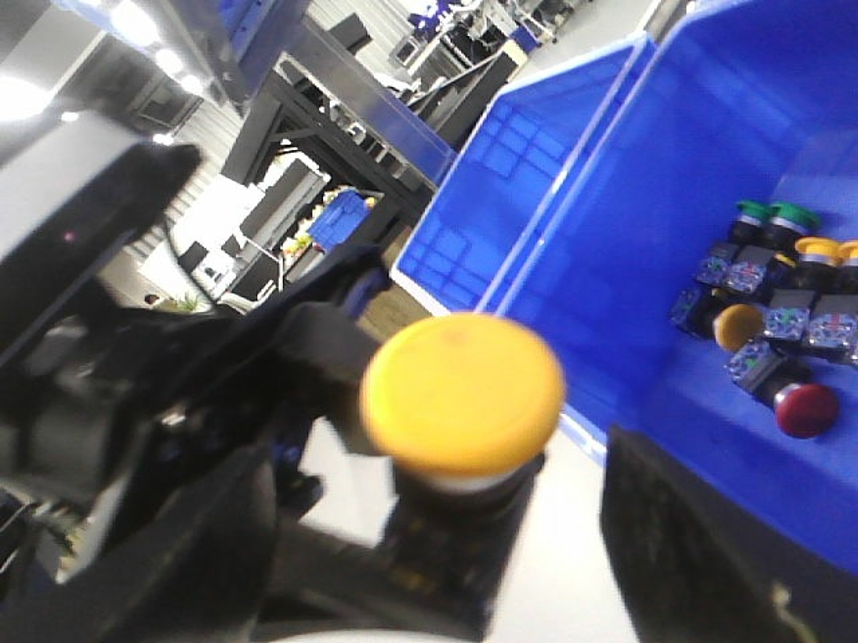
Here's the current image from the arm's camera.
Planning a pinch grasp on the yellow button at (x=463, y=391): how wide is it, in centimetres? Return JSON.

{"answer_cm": 4}

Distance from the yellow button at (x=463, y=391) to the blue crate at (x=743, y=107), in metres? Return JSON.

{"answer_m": 0.54}

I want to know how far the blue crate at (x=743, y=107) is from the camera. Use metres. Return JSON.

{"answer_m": 0.56}

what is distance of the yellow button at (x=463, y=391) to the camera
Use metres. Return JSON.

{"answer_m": 0.12}

